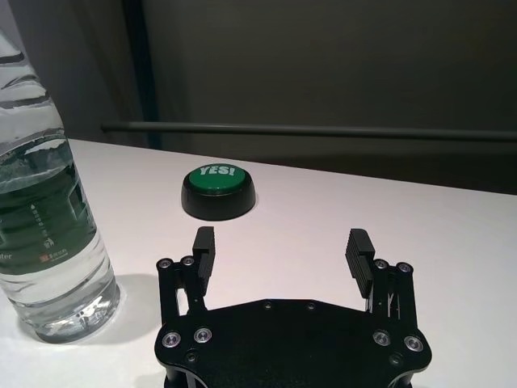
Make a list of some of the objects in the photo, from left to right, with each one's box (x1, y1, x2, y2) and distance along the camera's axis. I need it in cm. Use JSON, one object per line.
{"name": "black metal rod", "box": [101, 122, 517, 142], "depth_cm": 70.1}
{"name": "green and black button", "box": [182, 163, 255, 221], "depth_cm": 34.5}

